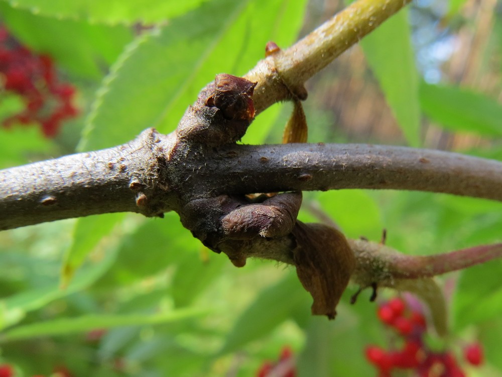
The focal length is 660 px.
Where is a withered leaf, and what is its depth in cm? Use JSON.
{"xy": [322, 264], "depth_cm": 8.3}
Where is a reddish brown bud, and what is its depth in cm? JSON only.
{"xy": [233, 97], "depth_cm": 8.3}
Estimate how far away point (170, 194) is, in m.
0.082
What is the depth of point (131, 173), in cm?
8.2
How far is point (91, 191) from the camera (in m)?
0.081
